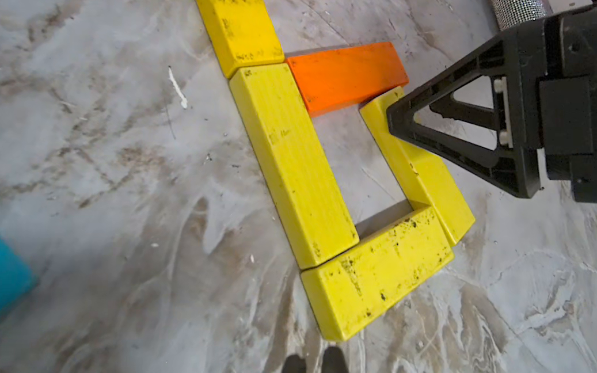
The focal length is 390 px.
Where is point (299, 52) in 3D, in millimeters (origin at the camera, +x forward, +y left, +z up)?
(215, 0, 71)

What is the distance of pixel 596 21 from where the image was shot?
0.12m

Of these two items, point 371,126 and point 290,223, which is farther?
point 371,126

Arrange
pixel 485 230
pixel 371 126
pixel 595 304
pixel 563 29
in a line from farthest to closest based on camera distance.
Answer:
pixel 595 304, pixel 485 230, pixel 371 126, pixel 563 29

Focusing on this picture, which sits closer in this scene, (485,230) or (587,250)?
(485,230)

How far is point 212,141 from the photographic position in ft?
0.56

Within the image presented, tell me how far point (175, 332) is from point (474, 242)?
194mm

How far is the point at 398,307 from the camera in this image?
0.20 m

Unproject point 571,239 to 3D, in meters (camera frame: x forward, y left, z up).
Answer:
(0.333, -0.231, -0.041)

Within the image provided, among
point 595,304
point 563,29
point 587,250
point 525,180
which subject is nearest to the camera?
point 563,29

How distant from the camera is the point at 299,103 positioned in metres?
0.18

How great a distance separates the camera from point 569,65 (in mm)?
133

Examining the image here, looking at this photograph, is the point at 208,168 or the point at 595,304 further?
the point at 595,304

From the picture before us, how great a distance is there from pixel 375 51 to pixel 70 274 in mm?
187

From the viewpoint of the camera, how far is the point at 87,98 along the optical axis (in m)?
0.15

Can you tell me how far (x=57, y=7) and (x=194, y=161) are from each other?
7.8 cm

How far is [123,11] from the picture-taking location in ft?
0.53

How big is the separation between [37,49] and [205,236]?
0.09 m

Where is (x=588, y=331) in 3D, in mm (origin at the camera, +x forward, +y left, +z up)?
(304, -221, -102)

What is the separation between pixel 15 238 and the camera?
0.406 ft

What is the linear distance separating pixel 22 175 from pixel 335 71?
0.14m

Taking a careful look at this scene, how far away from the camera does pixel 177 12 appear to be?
178 mm

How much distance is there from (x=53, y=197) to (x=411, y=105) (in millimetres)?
162
